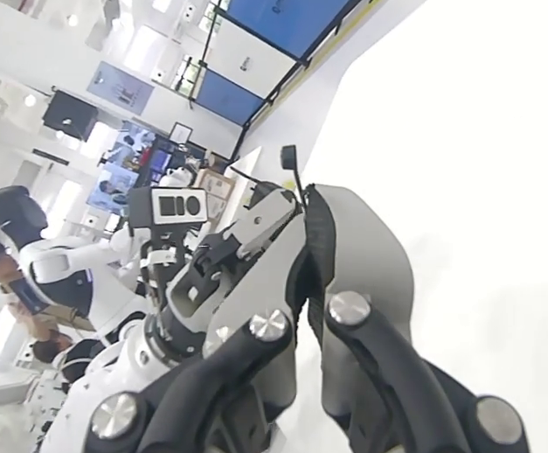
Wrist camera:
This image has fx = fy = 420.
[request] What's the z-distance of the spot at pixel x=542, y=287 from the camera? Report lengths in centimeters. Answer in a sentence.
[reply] The estimated depth of the spot at pixel x=542, y=287 from the camera is 21.4 centimeters.
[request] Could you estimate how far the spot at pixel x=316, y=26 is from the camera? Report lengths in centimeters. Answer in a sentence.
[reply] Measured from the camera, the spot at pixel x=316, y=26 is 333.6 centimeters away.
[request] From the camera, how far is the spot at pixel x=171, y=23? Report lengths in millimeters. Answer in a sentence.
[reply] In camera coordinates, the spot at pixel x=171, y=23 has a depth of 5707 millimeters.
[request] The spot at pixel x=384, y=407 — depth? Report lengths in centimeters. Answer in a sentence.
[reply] The depth of the spot at pixel x=384, y=407 is 7.3 centimeters.
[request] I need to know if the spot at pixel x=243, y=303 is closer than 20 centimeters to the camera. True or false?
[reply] true
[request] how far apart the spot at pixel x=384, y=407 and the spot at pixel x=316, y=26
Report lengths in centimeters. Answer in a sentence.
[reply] The direct distance between the spot at pixel x=384, y=407 and the spot at pixel x=316, y=26 works out to 372.8 centimeters.
